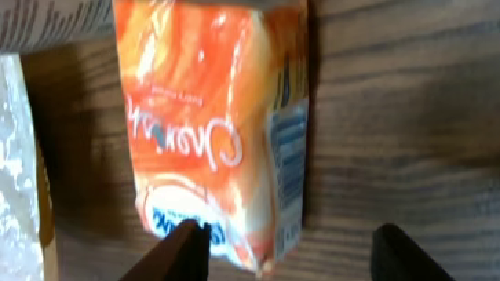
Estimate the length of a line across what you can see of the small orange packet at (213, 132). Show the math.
Real size ≈ 5.0 cm
Edge pixels: (129, 134), (307, 131)
Size in the image = √((307 - 129)² + (134 - 131)²) = 178 px
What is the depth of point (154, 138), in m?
0.122
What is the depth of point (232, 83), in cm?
10.3
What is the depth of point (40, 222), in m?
0.175
